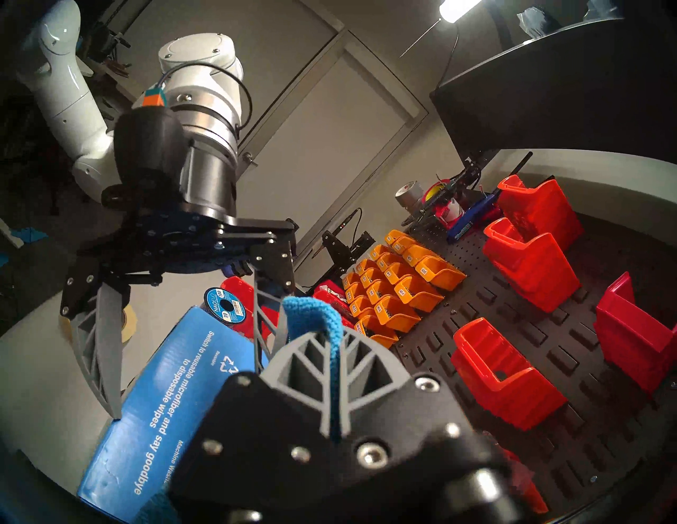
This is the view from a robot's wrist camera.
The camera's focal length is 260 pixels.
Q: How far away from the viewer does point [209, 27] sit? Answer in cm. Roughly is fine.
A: Its depth is about 188 cm.
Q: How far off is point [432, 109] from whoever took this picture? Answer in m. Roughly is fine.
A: Looks like 2.28 m.
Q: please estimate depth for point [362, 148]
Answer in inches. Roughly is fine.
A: Estimated at 93 in.
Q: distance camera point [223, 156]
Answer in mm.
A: Roughly 183 mm from the viewpoint.
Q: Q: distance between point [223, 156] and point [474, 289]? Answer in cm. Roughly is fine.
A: Just about 57 cm.
